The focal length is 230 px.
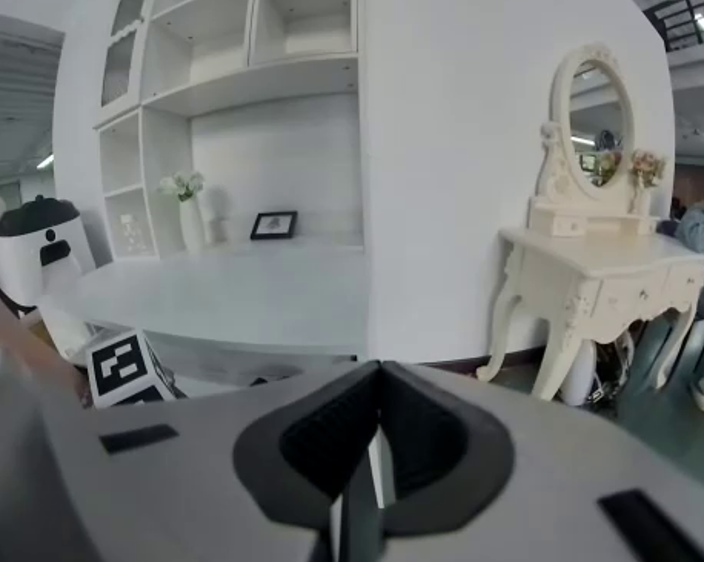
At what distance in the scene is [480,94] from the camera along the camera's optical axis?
57.2 cm

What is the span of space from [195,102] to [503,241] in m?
1.24

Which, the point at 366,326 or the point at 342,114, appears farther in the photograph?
the point at 342,114

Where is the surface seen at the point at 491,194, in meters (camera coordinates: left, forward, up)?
(-0.515, 0.721, 0.316)

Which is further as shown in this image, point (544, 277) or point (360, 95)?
point (544, 277)

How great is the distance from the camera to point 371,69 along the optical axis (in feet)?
1.90

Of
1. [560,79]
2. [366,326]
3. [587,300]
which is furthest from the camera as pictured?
[560,79]

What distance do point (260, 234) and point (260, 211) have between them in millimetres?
117

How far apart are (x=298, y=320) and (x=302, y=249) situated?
36.8cm

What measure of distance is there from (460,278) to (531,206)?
0.41 metres

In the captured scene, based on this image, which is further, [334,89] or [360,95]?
[334,89]

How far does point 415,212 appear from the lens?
0.78m

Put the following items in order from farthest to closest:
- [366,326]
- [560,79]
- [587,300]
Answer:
[560,79]
[587,300]
[366,326]

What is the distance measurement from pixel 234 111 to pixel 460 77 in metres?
0.83

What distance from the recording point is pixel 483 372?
99.8cm

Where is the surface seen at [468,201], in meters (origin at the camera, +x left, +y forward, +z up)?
(-0.423, 0.742, 0.285)

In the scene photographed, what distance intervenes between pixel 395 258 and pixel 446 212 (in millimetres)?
257

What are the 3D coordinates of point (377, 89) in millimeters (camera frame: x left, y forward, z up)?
(-68, 607, 632)

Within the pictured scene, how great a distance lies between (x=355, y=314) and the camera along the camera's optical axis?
0.35 m

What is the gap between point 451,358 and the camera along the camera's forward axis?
104.8 centimetres

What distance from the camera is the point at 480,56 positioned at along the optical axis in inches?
19.93

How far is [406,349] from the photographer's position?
1034 mm

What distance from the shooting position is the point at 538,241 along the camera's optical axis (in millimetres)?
587
